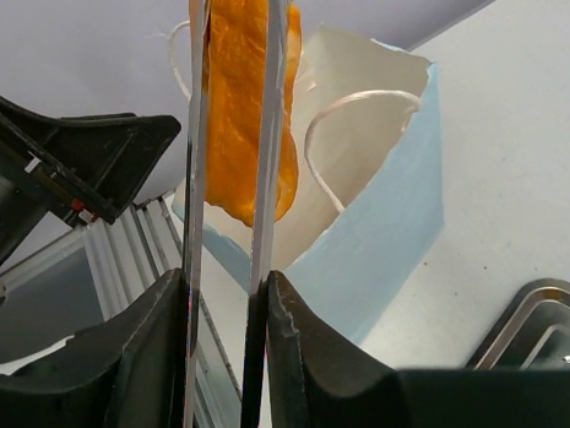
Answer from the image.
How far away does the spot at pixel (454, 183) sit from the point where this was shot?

60.5cm

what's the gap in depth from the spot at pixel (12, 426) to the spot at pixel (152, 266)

64.3cm

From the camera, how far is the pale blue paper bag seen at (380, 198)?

36.3cm

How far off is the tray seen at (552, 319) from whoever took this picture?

49.8cm

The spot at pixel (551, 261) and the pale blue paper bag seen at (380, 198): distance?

27.4cm

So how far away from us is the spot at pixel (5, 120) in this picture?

25.3cm

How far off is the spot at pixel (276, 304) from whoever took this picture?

11.2cm

